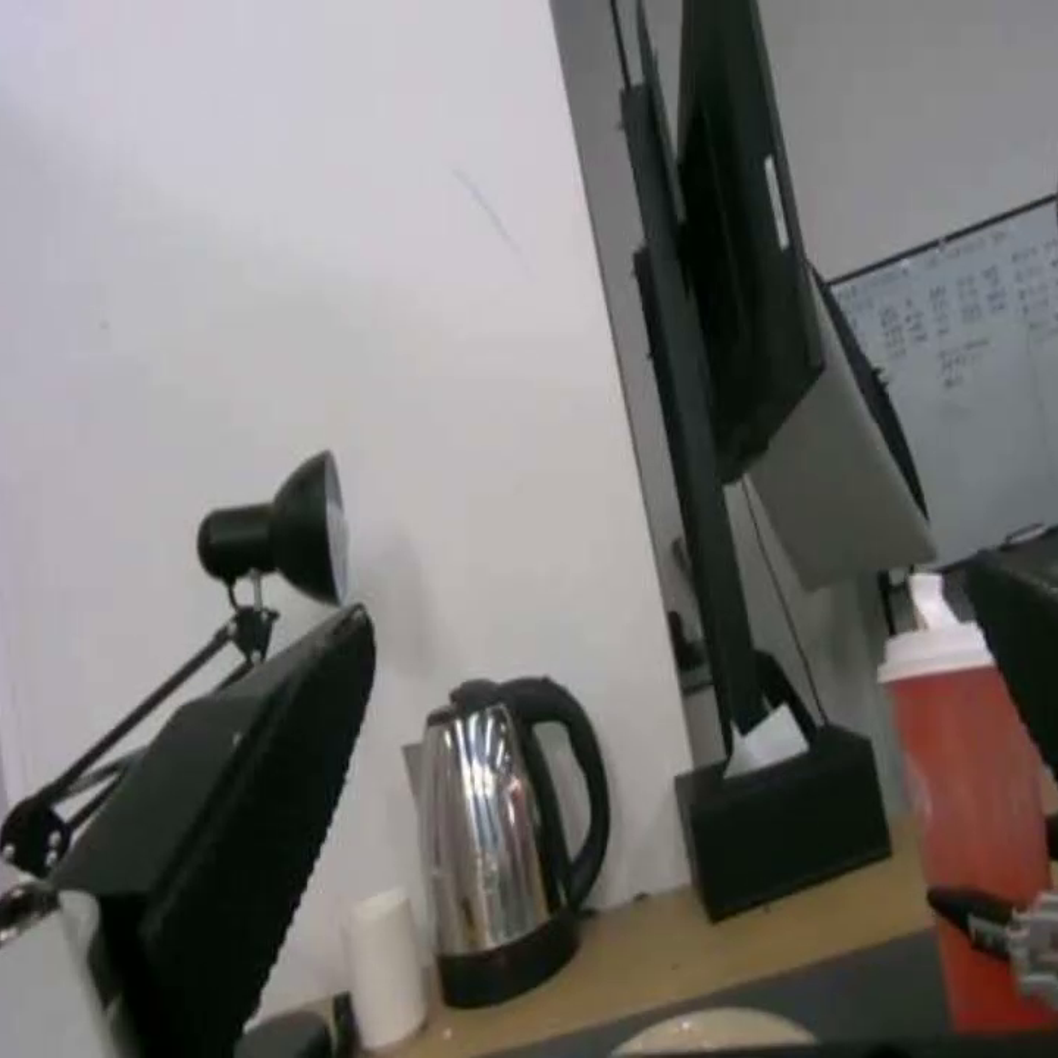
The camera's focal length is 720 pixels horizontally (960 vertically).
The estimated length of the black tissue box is 0.206 m.
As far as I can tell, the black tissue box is 0.735 m from the camera.
